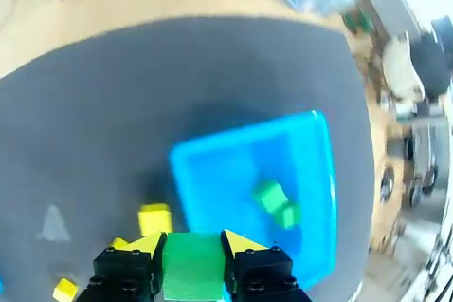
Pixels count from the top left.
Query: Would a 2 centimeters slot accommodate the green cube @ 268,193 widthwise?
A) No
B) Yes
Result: A)
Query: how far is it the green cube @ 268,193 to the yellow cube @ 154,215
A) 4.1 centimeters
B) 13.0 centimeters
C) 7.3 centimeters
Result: B)
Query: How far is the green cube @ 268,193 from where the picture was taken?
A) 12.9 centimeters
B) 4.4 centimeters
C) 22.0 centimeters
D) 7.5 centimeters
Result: C)
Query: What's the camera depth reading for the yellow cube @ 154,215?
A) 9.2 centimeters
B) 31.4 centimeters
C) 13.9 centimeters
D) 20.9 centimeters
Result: D)
